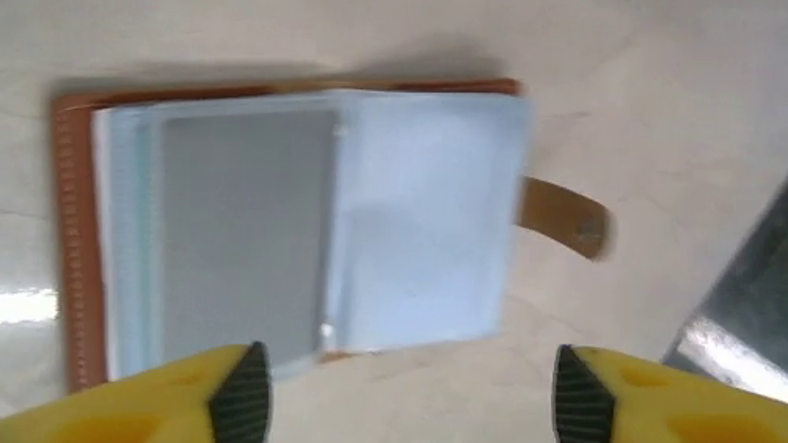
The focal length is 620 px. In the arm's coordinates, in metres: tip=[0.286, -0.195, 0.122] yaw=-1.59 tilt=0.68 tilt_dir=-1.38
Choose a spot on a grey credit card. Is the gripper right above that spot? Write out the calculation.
Grey credit card: pixel (244, 228)
Going straight down, the gripper lands at: (186, 187)
Gap right in the image ~ 0.015 m
Gap up in the image ~ -0.017 m
Image right, in the arm's axes = (cos(yaw), sin(yaw)) = (cos(-1.59), sin(-1.59)) = (-0.019, -1.000)
Image up, in the arm's axes = (-sin(yaw), cos(yaw)) = (1.000, -0.019)
Move = gap right * image right + gap up * image up = 0.015 * (-0.019, -1.000) + (-0.017) * (1.000, -0.019) = (-0.017, -0.015) m
Target = tip + move = (0.286, -0.195) + (-0.017, -0.015) = (0.269, -0.210) m
Length of the move = sqrt((-0.017)**2 + (-0.015)**2) = 0.023 m
Lined up (within 0.02 m)? 0.023 >= 0.02, so no
